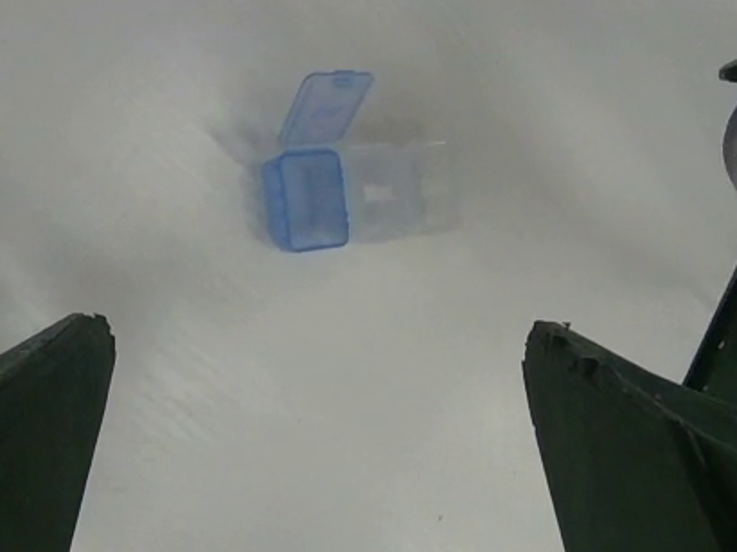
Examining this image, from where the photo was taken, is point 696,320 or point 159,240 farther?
point 696,320

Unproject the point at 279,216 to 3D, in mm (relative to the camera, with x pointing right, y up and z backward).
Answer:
(-35, 23, -274)

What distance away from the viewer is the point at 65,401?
4.74 inches

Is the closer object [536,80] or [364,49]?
[364,49]

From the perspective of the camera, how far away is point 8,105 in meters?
0.234

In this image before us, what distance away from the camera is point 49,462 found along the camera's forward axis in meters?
0.114

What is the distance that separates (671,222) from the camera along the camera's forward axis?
424 millimetres

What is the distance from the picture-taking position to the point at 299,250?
27.3 cm

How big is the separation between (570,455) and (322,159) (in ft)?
0.589

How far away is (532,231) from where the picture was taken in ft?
1.196

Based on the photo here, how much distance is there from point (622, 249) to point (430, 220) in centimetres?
13.4

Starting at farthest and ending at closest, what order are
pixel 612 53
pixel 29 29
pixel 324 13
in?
pixel 612 53
pixel 324 13
pixel 29 29

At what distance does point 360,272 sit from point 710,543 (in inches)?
9.22

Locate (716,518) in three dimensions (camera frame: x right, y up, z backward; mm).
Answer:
(38, -27, -81)

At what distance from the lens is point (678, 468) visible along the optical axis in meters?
0.089

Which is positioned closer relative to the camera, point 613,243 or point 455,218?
point 455,218

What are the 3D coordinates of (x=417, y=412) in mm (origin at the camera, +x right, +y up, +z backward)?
(22, -62, -328)

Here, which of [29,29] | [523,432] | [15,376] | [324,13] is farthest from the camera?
[523,432]

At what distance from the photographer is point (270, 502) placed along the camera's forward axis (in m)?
0.290

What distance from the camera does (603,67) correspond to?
1.282ft

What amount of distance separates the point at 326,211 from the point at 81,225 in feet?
0.302

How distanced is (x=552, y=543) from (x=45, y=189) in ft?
0.985

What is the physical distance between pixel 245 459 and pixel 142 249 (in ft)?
0.306
